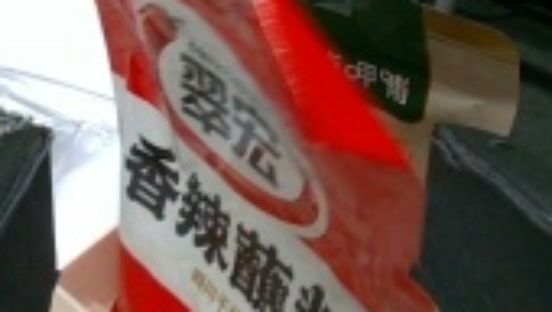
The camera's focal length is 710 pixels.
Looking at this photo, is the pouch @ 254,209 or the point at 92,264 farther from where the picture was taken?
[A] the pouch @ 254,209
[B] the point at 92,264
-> [B]
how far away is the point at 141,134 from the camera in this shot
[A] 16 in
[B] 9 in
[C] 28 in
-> [B]
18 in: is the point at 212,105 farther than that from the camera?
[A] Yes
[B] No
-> [B]
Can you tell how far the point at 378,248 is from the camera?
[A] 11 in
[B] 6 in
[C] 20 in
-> [B]
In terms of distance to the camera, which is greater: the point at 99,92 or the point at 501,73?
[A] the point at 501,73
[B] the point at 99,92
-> [B]
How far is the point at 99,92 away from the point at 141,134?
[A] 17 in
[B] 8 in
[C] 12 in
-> [B]
